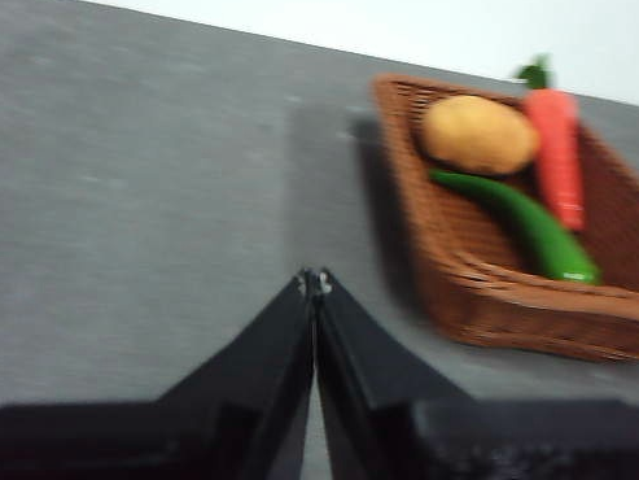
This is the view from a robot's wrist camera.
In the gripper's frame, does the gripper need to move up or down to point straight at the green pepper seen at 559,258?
Down.
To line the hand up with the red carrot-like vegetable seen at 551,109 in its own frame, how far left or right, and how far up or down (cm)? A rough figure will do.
Right 20 cm; down 5 cm.
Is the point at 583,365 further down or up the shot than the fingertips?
Down.
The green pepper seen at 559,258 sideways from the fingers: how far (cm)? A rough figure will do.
Right 15 cm.
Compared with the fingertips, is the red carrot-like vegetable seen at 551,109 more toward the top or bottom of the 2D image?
Top.
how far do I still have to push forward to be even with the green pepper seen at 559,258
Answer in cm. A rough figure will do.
20 cm.
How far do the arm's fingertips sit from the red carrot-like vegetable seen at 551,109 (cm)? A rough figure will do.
42 cm.
